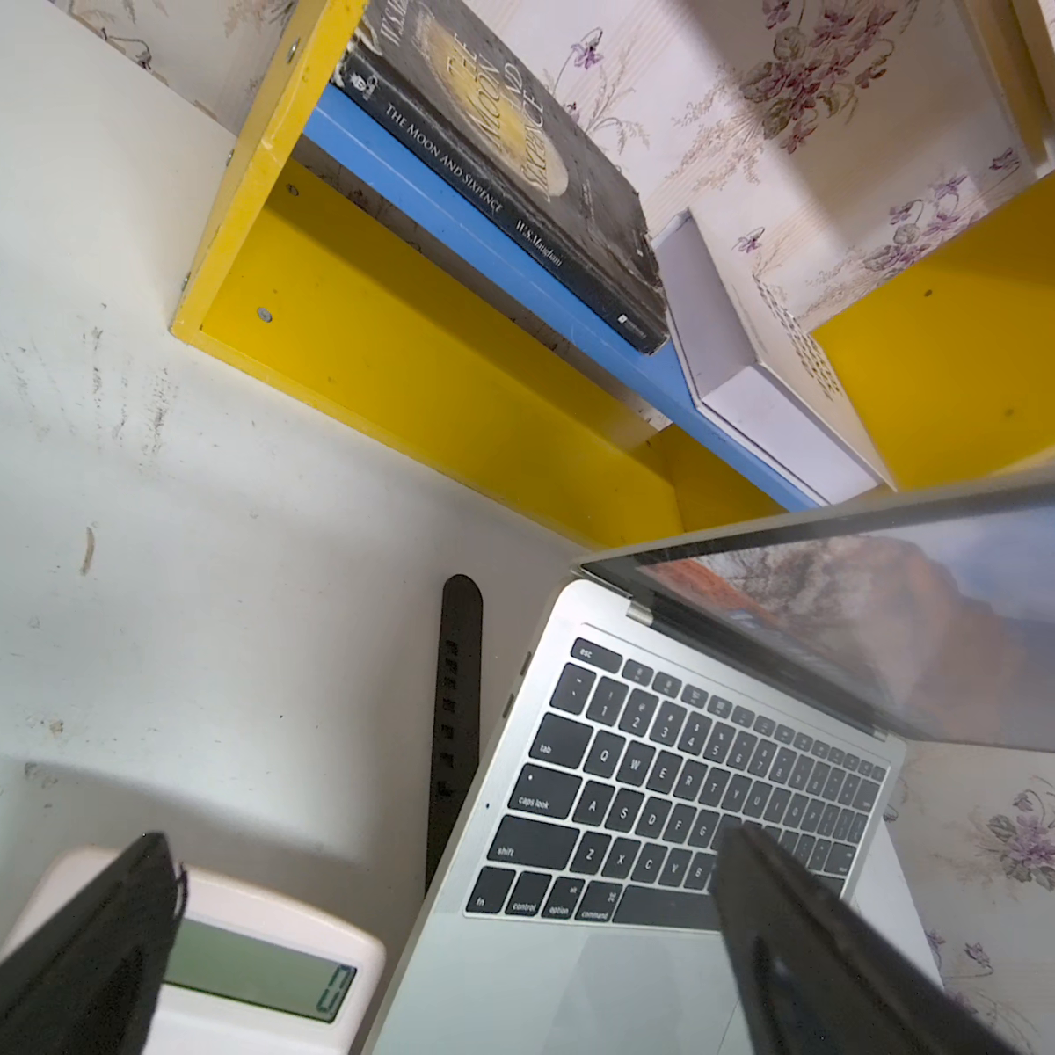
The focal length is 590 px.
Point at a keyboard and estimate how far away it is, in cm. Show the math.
Pixel: (655, 767)
Endpoints: (642, 925), (733, 703)
Size in the image = √((733 − 642)² + (925 − 703)²) = 240 px
Real size ≈ 9.8 cm
Distance = focal length × real size / size in the image = 590 × 9.8 / 240 = 24.1 cm
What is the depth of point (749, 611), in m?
0.20
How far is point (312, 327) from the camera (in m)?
0.38
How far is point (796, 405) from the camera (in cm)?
38.8
